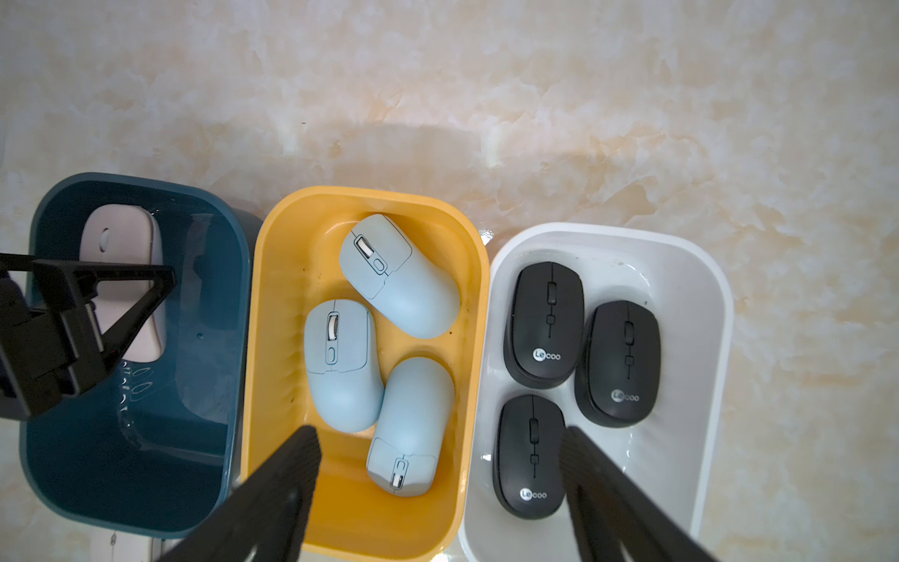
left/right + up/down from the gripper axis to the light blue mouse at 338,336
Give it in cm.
To center the light blue mouse at 338,336 on the tool axis, the gripper moves 8.3 centimeters left and 6.6 centimeters down.

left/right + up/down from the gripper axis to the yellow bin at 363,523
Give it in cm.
The alignment correction needed for the yellow bin at 363,523 in the gripper's frame is 6.1 centimeters left and 18.5 centimeters down.

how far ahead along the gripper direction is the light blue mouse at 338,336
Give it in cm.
About 13.9 centimeters, forward only.

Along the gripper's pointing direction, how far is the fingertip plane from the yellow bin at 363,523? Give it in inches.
That'd be 2.9 inches.

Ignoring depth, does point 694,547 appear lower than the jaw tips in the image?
Yes.

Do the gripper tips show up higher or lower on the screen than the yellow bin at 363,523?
In the photo, the gripper tips appear higher than the yellow bin at 363,523.

